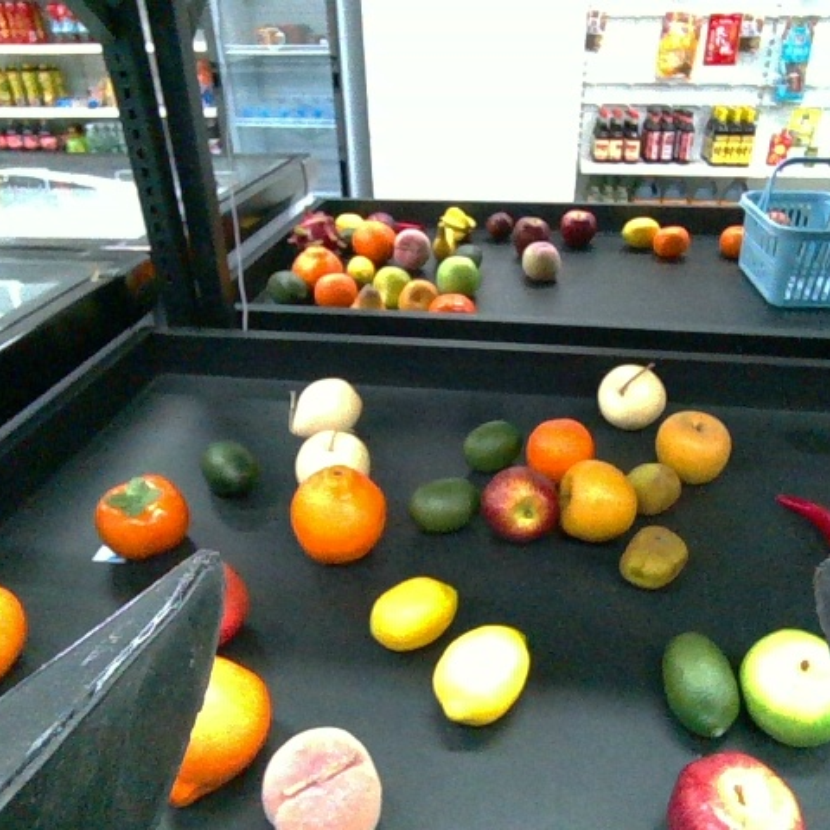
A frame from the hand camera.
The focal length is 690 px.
In reality, the lemon at (414, 612) is 7.5 cm wide.
Of the pair the basket at (806, 263) and the lemon at (414, 612), the one farther out is the basket.
